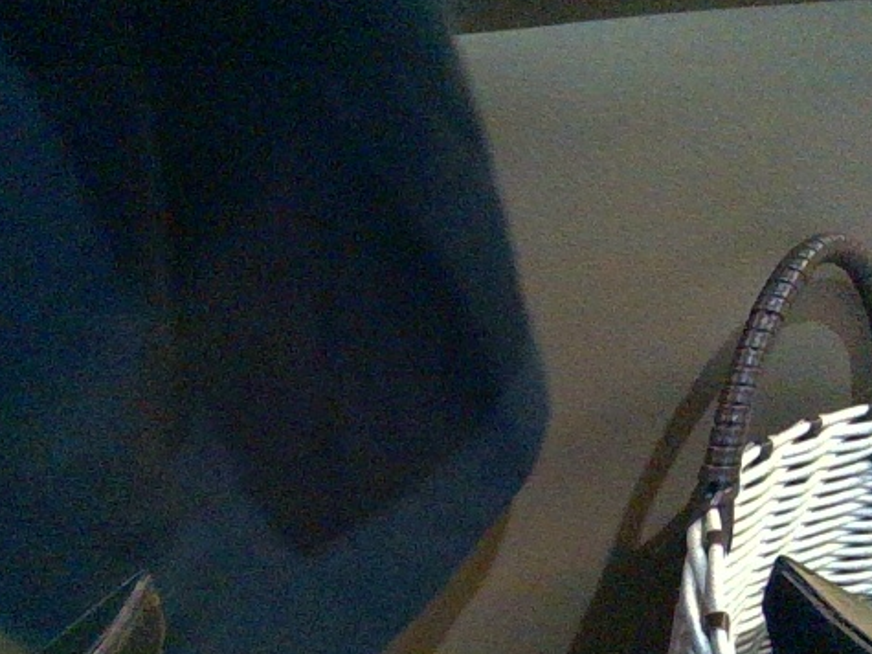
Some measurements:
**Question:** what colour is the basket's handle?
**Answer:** The handle is dark brown.

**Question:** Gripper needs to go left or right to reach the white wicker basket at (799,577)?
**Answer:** right

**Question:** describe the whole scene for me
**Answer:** A large, blurry dark blue shape fills the left side of the view, in front of a plain greyish-beige surface. On the right is part of a white wicker basket with a dark brown wrapped handle, which casts a shadow. The tips of the gripper show at the bottom left and bottom right.

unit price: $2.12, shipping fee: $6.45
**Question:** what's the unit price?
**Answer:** The unit price is $2.12.

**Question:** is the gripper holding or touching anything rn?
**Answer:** The jaws look open and nothing is clearly gripped, though I can't rule out contact with something nearby.

